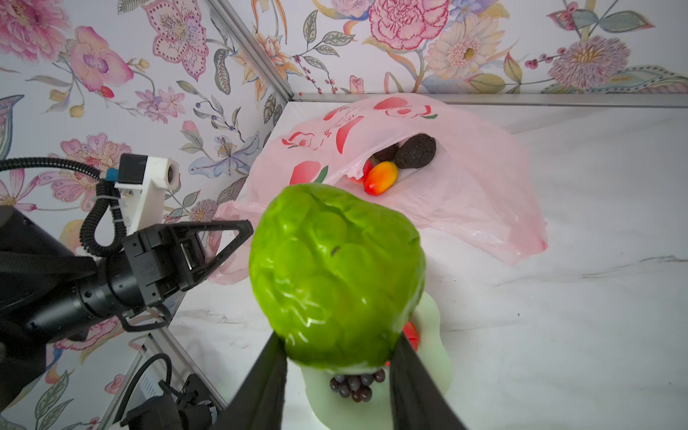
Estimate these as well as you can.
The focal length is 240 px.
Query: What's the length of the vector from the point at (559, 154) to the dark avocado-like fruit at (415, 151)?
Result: about 224 mm
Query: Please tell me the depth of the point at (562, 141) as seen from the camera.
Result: about 394 mm
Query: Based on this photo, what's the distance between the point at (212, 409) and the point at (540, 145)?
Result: about 754 mm
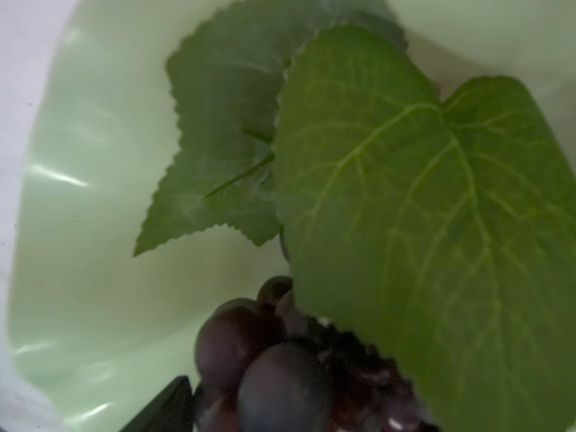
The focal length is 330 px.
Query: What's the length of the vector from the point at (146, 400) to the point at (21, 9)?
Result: about 176 mm
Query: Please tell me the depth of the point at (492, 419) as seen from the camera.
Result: about 46 mm
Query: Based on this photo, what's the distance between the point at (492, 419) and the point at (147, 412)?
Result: about 74 mm
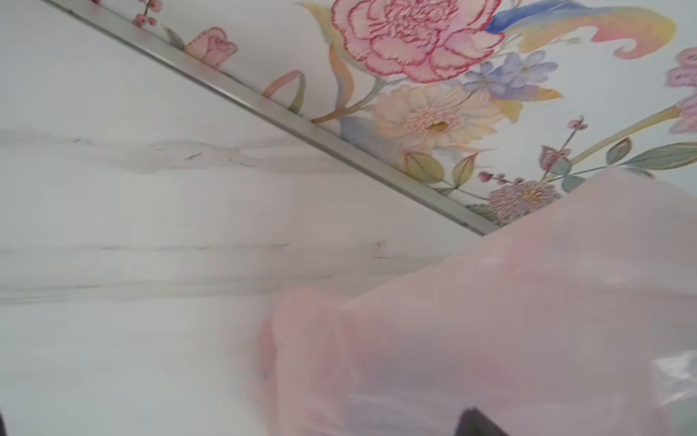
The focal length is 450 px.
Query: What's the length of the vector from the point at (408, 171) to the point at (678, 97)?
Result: about 270 mm
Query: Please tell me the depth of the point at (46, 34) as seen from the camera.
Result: about 397 mm
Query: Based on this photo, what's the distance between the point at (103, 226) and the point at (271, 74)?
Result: about 262 mm
